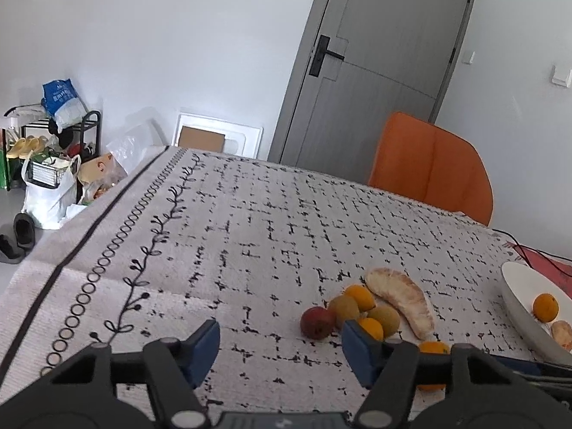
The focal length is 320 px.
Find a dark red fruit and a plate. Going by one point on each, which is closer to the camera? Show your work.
Dark red fruit: pixel (318, 323), depth ≈ 22.3 cm
Plate: pixel (522, 284), depth ≈ 38.1 cm
Depths: 22.3 < 38.1
Answer: dark red fruit
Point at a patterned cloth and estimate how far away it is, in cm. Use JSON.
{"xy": [246, 243], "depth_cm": 30.7}
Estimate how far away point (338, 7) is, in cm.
129.3
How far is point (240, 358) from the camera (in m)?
0.198
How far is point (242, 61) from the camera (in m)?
1.447
